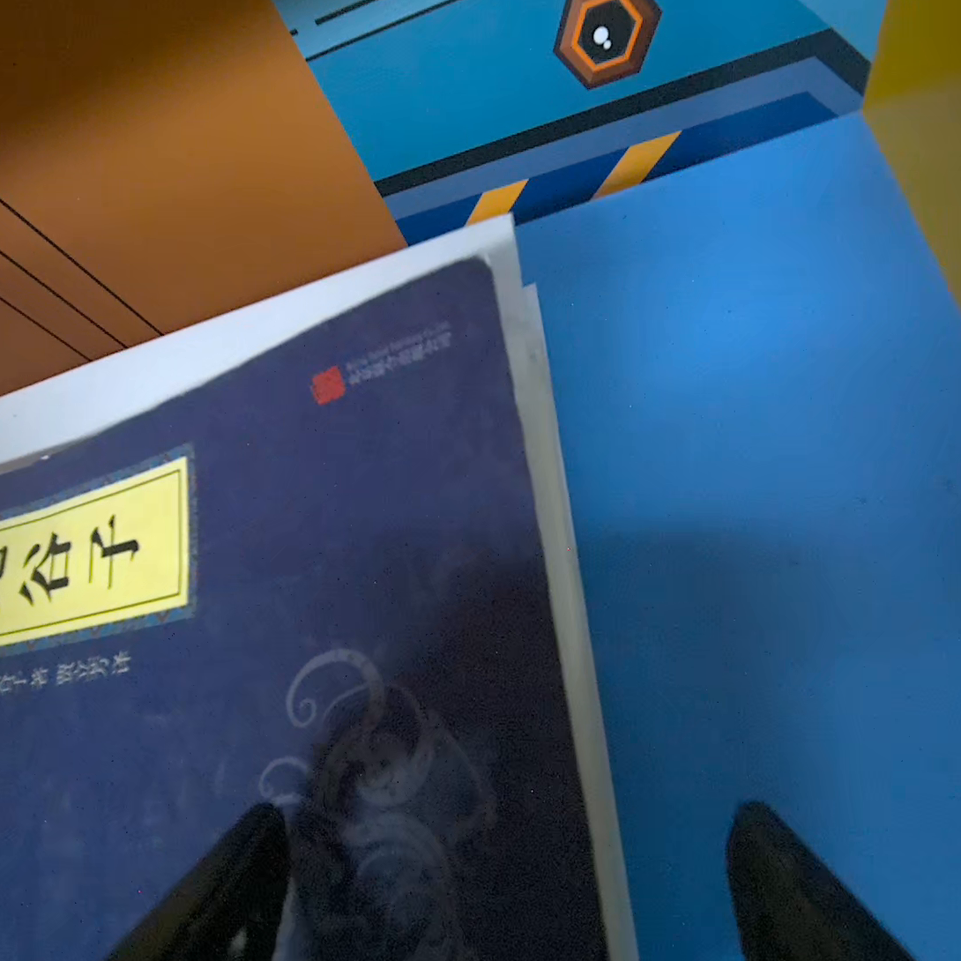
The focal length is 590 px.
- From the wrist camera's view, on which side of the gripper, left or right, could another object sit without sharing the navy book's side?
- Right
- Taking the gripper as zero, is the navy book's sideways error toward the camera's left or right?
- Left
